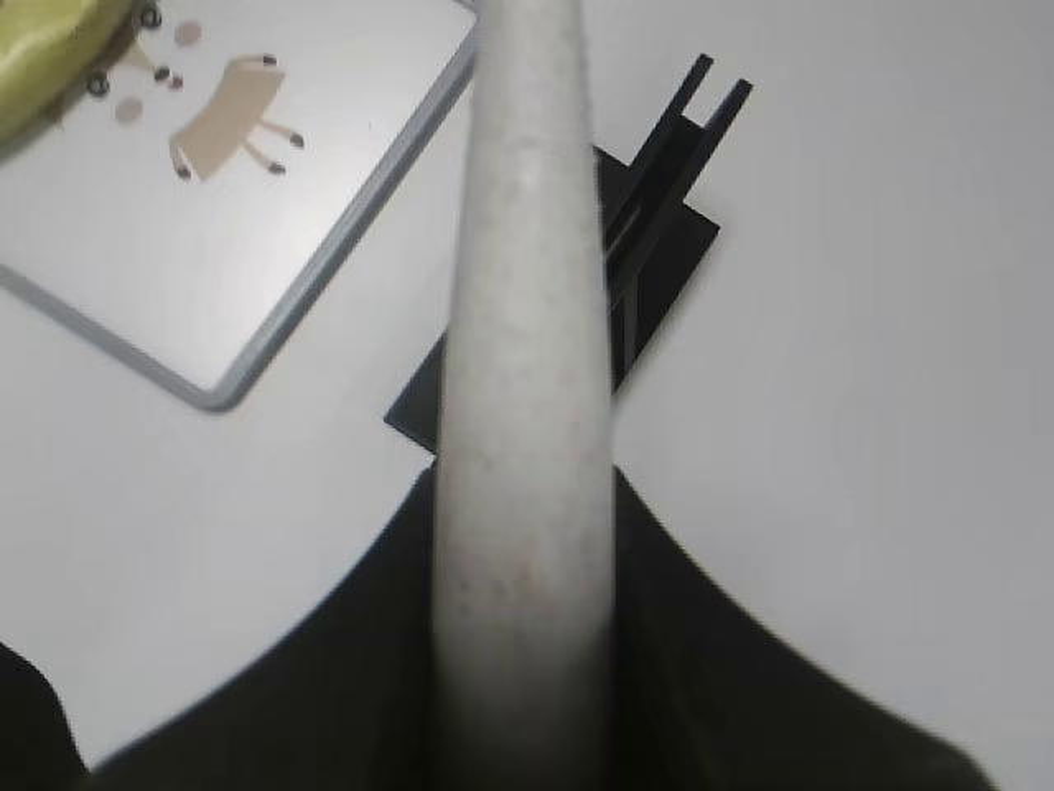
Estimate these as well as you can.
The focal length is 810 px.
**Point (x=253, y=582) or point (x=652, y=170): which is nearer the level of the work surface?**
point (x=253, y=582)

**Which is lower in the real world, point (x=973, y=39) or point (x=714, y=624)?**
point (x=973, y=39)

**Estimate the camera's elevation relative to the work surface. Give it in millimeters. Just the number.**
357

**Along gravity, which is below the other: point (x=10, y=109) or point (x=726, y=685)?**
point (x=10, y=109)

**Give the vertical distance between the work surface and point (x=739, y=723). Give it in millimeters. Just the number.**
295

